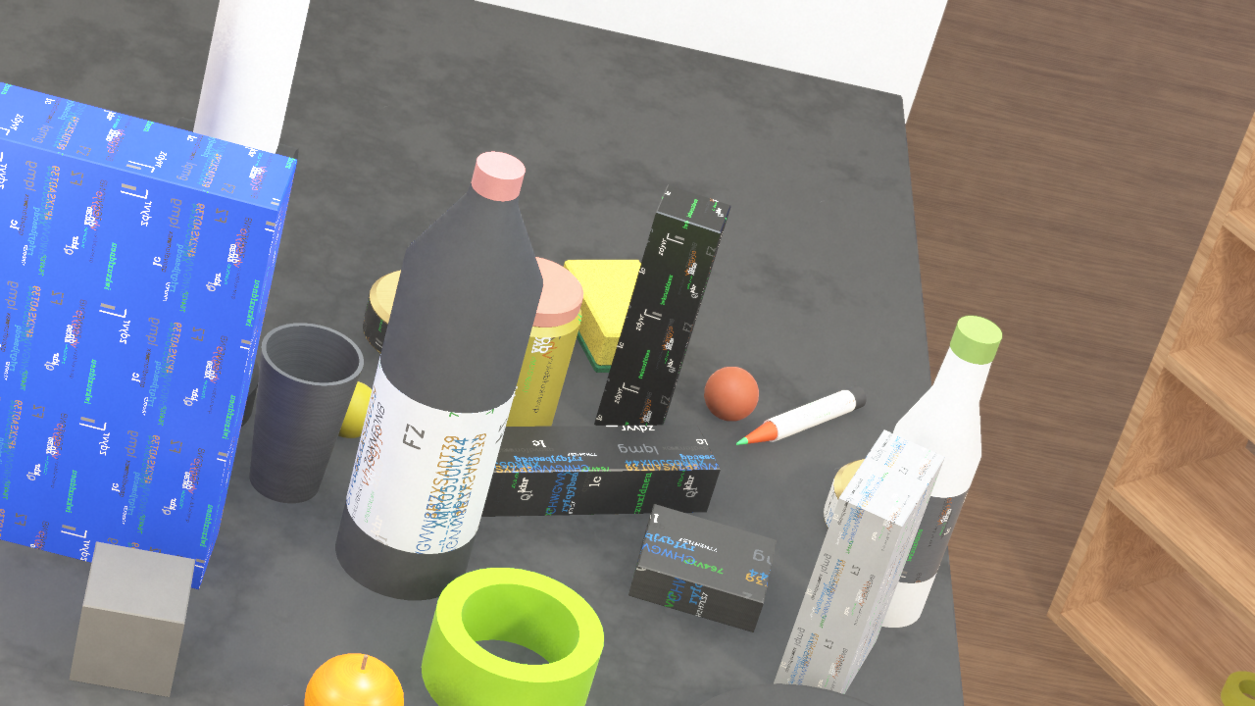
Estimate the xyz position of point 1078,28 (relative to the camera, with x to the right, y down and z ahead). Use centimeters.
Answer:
(65.5, -47.1, 453.3)

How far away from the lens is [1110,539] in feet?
10.90

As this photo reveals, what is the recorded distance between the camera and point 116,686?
74.43 inches

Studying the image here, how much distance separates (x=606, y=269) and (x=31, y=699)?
2.087 feet

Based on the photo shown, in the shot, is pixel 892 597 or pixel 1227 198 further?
pixel 1227 198

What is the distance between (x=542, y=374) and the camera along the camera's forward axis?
2124 millimetres

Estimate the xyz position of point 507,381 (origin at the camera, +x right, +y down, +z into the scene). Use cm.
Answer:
(-7.5, 1.8, 194.4)

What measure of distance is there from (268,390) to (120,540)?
14.0 centimetres

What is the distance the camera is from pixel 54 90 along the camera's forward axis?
2415 mm

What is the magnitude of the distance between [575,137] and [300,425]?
586 millimetres

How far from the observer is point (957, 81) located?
4313 mm

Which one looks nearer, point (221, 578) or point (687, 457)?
point (221, 578)

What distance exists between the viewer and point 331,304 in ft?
7.45

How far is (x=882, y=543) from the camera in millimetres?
1954

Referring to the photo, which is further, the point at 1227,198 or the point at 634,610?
the point at 1227,198

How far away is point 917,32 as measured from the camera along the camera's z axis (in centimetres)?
269.9

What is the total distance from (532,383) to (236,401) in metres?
0.29
